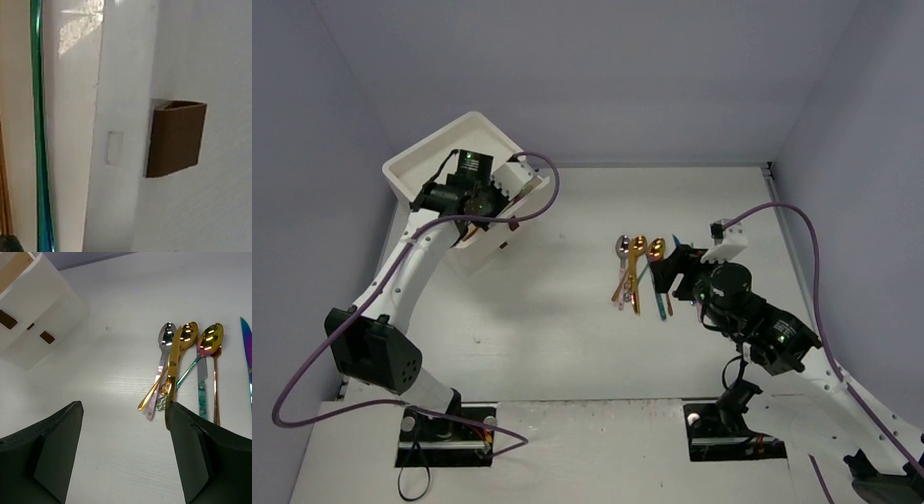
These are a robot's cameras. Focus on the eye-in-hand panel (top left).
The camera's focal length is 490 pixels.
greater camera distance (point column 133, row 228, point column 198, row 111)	point column 198, row 111
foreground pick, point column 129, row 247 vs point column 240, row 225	point column 129, row 247
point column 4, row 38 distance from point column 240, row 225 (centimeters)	22.2
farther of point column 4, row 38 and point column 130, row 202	point column 4, row 38
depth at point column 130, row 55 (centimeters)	12.7
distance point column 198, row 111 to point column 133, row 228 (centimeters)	4.7
